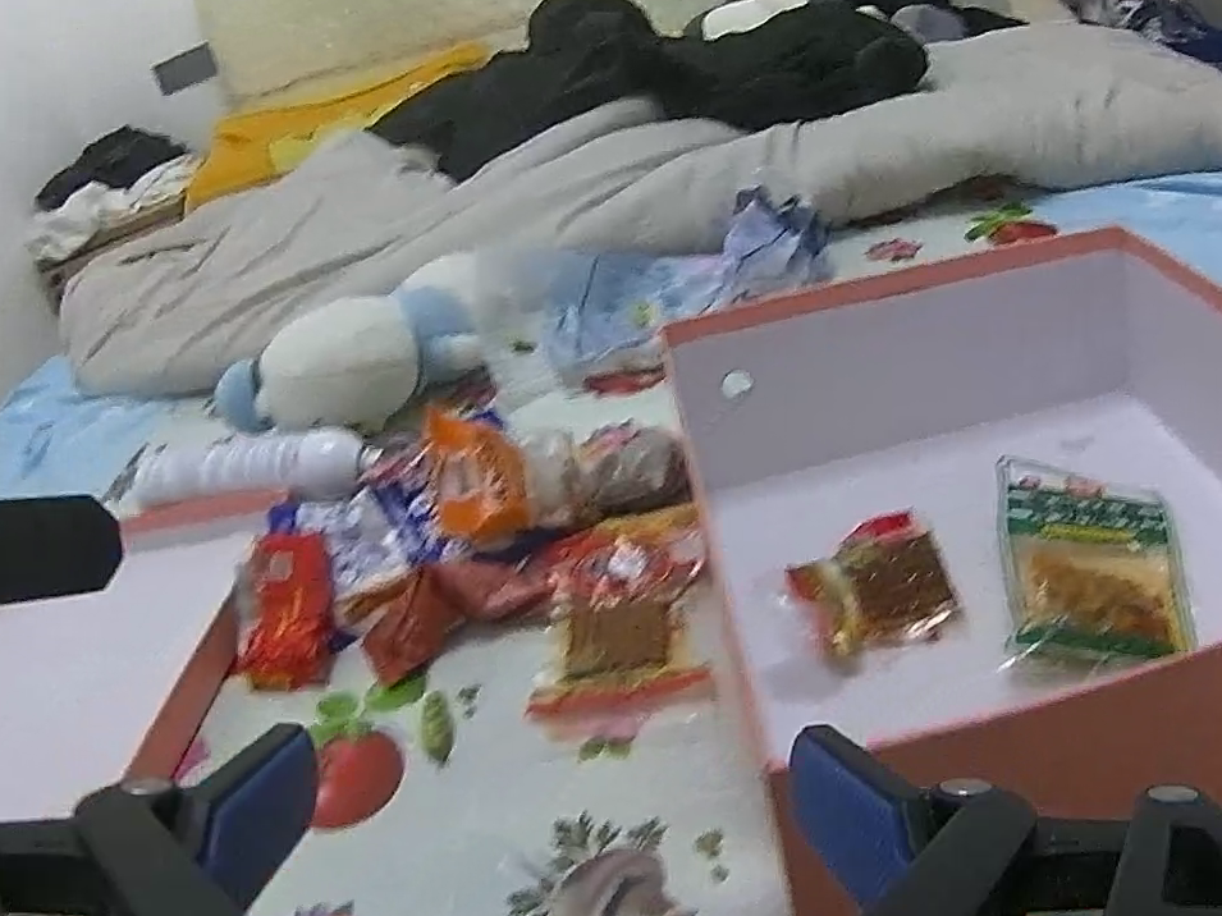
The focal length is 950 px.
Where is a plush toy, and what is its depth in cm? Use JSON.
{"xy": [349, 360], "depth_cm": 72.1}
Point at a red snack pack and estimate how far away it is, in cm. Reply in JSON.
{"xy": [285, 654], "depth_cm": 54.4}
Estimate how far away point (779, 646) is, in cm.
46.7
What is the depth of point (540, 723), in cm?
47.1
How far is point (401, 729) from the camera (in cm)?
49.5
